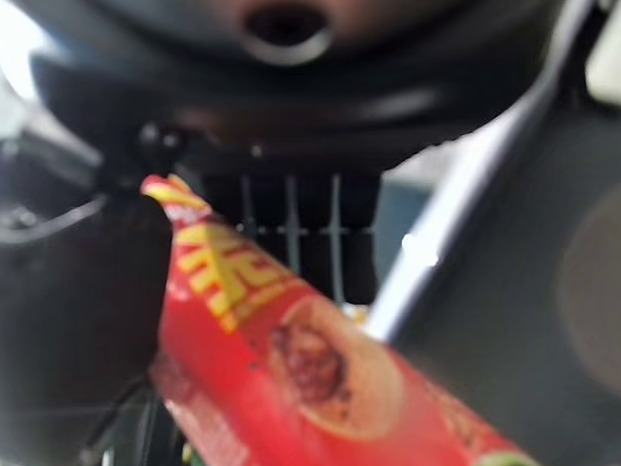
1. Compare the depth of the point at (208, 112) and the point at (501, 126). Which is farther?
The point at (501, 126)
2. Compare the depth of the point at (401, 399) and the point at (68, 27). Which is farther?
The point at (401, 399)
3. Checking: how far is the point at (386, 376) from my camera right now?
Approximately 3.0 inches
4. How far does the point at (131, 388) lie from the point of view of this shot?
Approximately 2.8 inches
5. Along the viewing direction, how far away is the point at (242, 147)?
Approximately 2.6 inches
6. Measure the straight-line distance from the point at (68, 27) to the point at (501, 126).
Approximately 11.3 inches
